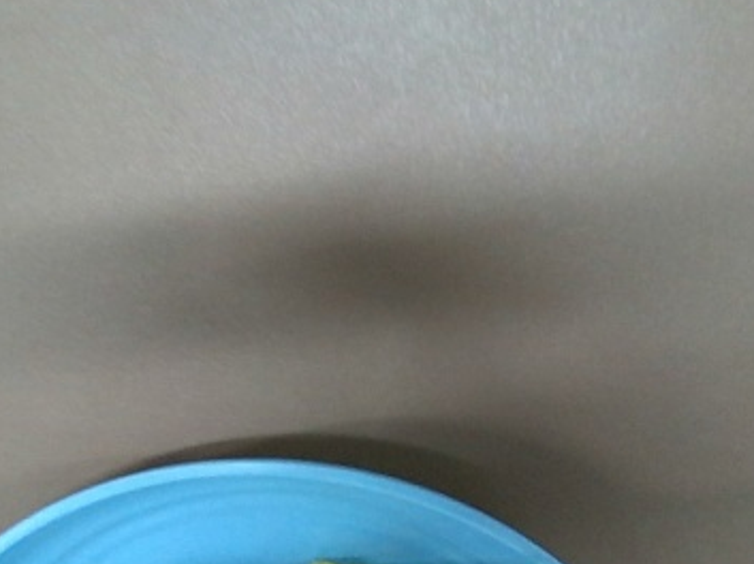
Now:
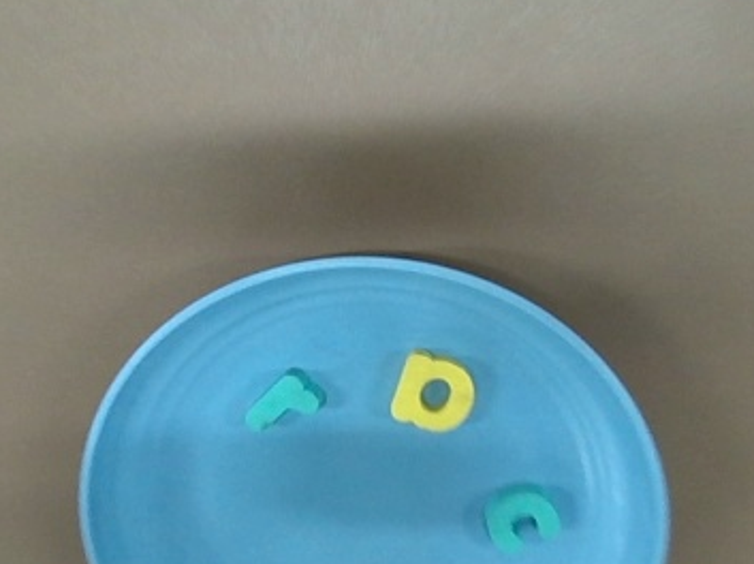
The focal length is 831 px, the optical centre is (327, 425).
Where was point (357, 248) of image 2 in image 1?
[218, 438]
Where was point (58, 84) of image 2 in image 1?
out of view
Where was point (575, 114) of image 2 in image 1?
[484, 231]
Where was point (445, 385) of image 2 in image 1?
out of view
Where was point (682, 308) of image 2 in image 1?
[674, 472]
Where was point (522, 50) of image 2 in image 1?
[397, 155]
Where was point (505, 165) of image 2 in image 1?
[399, 309]
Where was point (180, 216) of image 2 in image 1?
out of view
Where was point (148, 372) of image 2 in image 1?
out of view
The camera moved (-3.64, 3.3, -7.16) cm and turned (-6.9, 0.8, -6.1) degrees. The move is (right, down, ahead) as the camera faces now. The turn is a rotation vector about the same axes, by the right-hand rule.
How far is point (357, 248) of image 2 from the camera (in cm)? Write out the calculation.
Match in image 1: (218, 438)
Lens distortion: small
With the camera's turn undone = (218, 438) rotated by (6.9, -0.8, 6.1) degrees = (210, 325)
Parallax in x = 210 − 357 = -147 px
Pixels from centre = 210 − 327 = -117 px
Depth = (focal length × move right − pixels from centre × move ahead) / parallax = (831 × (-3.64) − (-117) × (-7.16)) / (-147) = (-3024.84 − 837.72) / (-147) = -3862.56 / (-147) = 26.3 cm
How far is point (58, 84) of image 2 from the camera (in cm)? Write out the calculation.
Match in image 1: out of view, so can't triangulate
Depth ≈ 25.0 cm
